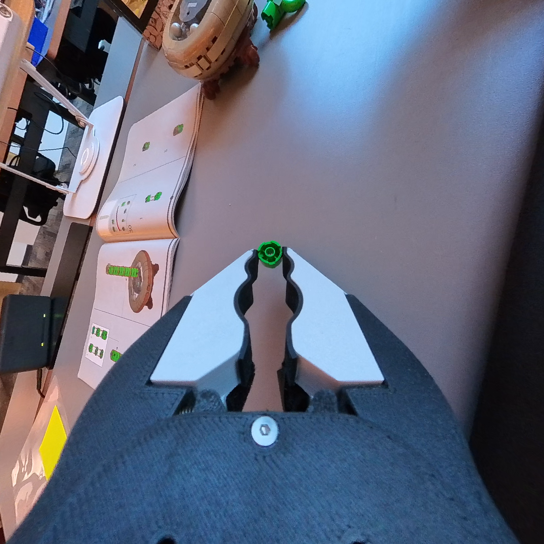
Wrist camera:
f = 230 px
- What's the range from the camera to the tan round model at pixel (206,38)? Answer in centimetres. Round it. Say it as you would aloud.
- nineteen centimetres
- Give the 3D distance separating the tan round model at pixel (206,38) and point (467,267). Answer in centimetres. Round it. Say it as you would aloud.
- twenty-five centimetres
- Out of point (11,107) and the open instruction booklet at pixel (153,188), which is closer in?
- the open instruction booklet at pixel (153,188)
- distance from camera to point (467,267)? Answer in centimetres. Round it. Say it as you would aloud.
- eleven centimetres
